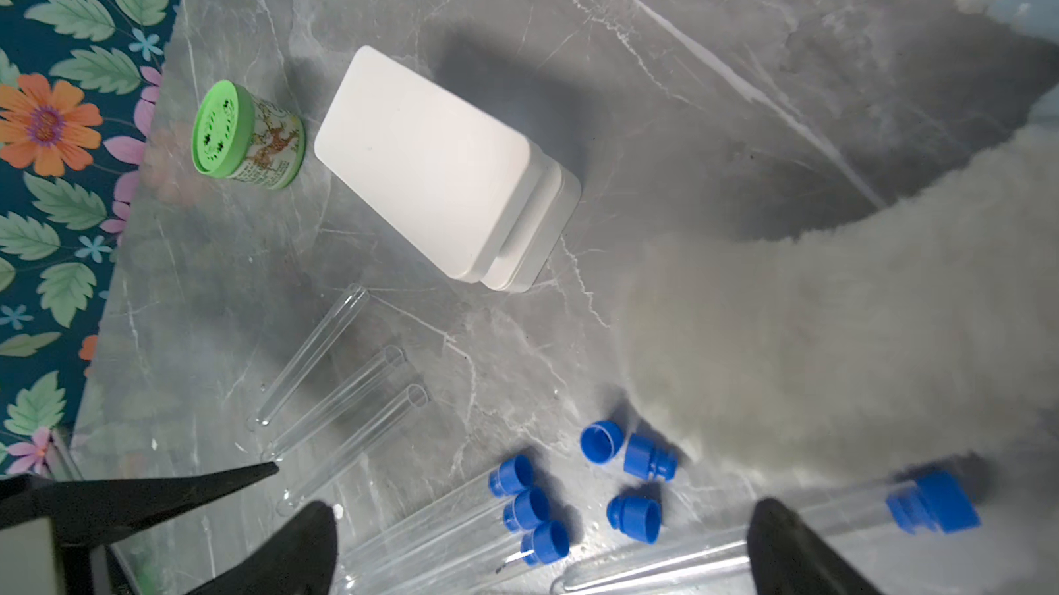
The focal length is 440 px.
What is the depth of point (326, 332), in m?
0.316
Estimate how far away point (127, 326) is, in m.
0.496
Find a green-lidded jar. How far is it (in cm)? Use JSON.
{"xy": [248, 136], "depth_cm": 31.8}
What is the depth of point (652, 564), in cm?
18.8
